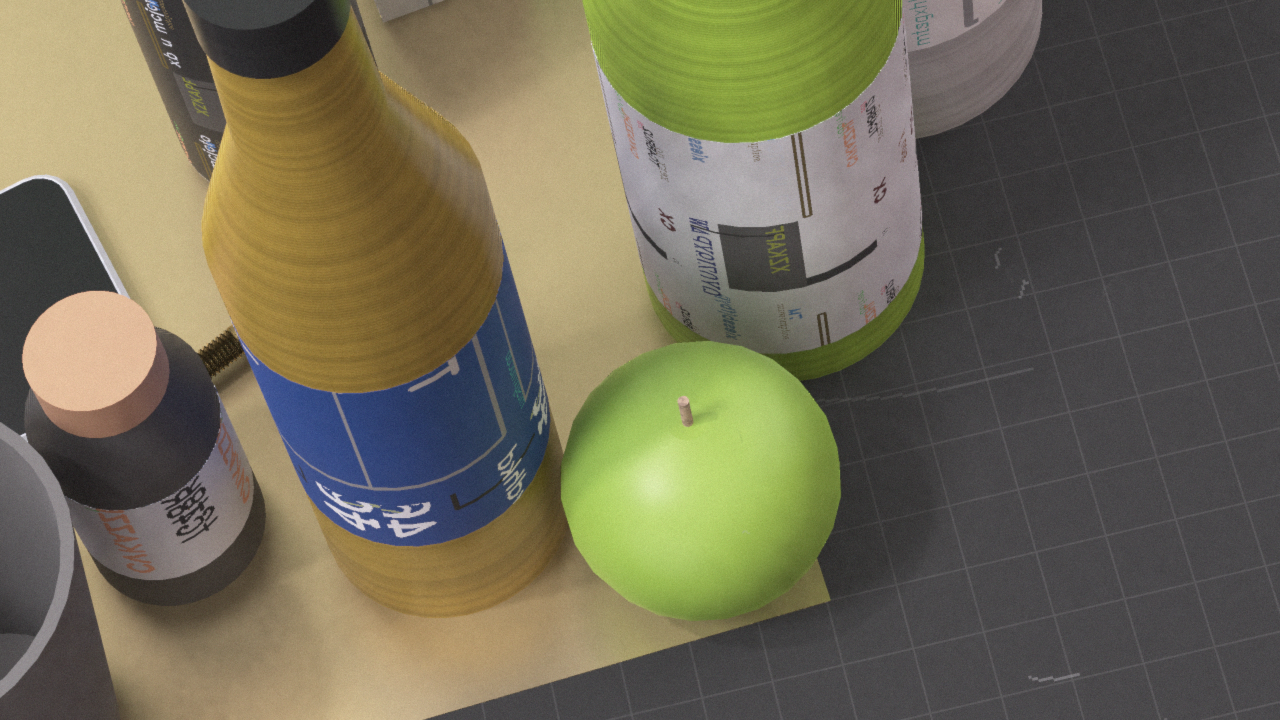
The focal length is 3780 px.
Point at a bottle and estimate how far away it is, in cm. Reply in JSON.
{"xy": [377, 312], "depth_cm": 76.3}
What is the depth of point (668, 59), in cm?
79.3
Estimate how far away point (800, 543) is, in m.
0.846
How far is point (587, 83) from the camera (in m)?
0.954
